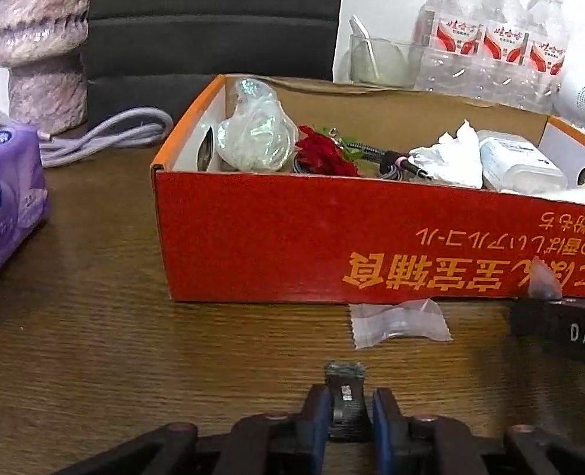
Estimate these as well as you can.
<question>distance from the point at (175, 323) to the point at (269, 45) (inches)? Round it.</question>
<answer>12</answer>
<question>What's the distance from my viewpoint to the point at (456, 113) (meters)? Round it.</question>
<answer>0.38</answer>
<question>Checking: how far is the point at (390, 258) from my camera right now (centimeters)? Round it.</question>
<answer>20</answer>
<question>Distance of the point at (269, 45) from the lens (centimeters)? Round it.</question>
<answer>40</answer>
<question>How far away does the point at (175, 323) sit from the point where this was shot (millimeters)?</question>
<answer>201</answer>
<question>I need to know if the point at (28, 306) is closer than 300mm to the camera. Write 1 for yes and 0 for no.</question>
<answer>1</answer>
